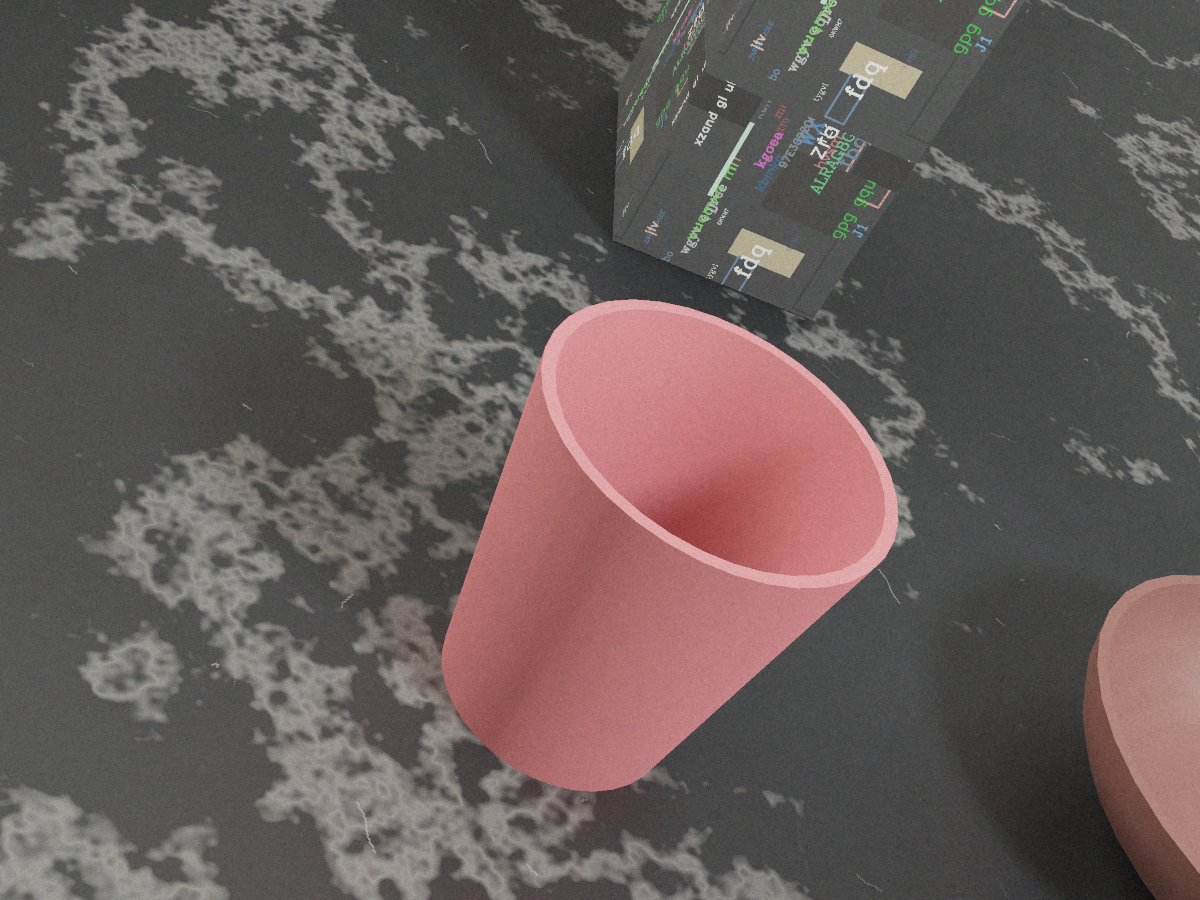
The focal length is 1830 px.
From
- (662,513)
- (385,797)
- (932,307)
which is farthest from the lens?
(932,307)

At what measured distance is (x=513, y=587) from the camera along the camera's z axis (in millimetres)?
361

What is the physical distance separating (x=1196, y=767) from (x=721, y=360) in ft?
0.629

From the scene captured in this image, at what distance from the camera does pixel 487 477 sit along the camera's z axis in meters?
0.450

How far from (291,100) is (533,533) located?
230mm

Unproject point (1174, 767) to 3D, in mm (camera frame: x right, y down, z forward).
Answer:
(151, 84, 480)

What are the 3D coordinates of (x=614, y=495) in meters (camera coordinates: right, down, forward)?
(0.003, 0.008, 0.332)

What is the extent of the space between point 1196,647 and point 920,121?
16.6 centimetres

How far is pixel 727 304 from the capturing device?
557 millimetres

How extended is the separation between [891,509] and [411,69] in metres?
0.274

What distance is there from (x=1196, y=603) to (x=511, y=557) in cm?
22.2

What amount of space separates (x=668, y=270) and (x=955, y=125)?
225 mm

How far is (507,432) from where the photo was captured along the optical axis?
466mm

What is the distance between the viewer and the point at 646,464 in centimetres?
40.6

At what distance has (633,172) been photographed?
22.00 inches

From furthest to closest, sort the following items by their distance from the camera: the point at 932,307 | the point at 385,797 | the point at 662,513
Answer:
the point at 932,307 → the point at 662,513 → the point at 385,797

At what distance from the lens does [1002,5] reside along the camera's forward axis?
1.643 feet

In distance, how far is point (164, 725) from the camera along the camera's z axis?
35.5cm

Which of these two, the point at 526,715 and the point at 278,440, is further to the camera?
the point at 278,440

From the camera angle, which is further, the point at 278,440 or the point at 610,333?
the point at 278,440

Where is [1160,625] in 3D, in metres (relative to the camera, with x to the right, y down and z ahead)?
(0.150, 0.047, 0.487)

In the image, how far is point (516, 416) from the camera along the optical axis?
47.2 cm

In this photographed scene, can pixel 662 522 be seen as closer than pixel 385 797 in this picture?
No
